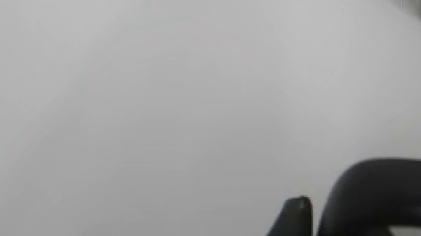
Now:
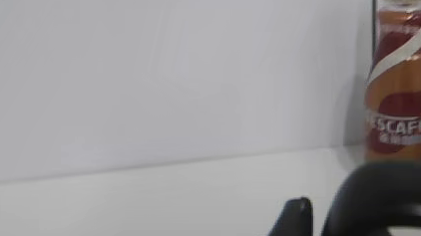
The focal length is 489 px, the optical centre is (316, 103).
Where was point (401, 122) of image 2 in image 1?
out of view
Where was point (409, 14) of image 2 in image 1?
out of view
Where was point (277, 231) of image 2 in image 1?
on the gripper
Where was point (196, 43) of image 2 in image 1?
out of view
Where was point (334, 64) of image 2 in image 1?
out of view
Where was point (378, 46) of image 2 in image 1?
out of view
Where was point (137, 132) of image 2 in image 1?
out of view
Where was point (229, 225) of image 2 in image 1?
[260, 45]
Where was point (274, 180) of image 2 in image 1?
[313, 8]
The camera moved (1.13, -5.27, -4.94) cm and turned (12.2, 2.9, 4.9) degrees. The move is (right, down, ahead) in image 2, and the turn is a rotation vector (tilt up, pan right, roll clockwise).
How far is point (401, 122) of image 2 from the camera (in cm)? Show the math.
Same point in image 1: out of view, so can't triangulate
Depth by eye ≈ 33.3 cm
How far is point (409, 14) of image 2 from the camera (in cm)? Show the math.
Same point in image 1: out of view, so can't triangulate
Depth by eye ≈ 31.9 cm
